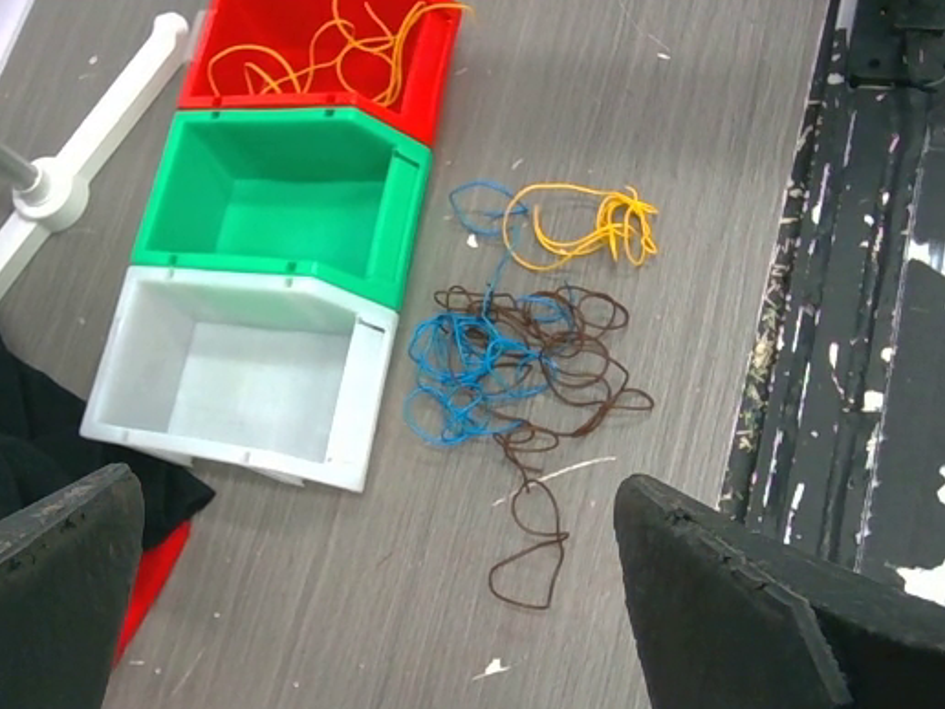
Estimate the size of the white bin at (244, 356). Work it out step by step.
Actual span ≈ 18.3 cm
Edges: (108, 342), (379, 399)
Span in the image = √((379 - 108)² + (399 - 342)²) = 277 px
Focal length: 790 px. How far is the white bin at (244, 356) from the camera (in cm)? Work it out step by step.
Distance = focal length × actual span / span in the image = 790 × 18.3 / 277 = 52.2 cm
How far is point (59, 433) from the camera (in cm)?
58.1
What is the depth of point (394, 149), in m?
0.532
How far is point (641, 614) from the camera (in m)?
0.131
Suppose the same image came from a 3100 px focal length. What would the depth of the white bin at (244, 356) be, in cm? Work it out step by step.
Distance = focal length × actual span / span in the image = 3100 × 18.3 / 277 = 204.8 cm
